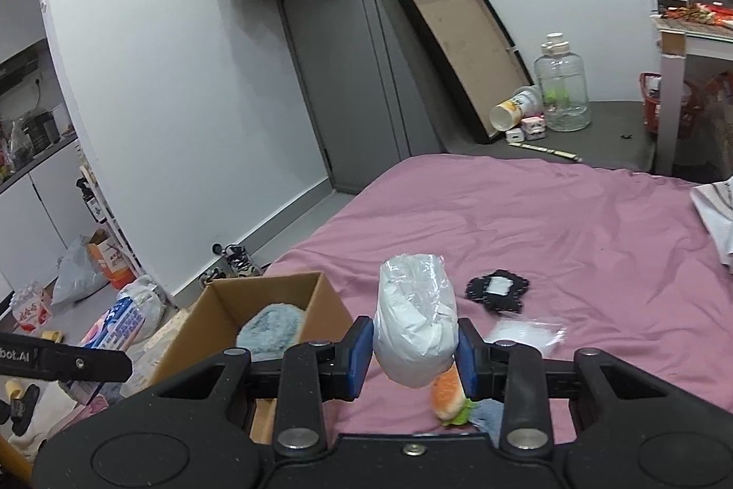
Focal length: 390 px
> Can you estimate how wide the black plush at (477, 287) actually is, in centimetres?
That'd be about 6.0 cm.
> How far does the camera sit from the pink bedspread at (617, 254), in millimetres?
Depth: 418 mm.
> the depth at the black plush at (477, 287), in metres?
I'd estimate 0.421 m.
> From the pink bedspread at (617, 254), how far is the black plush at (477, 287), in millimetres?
Approximately 174 mm.
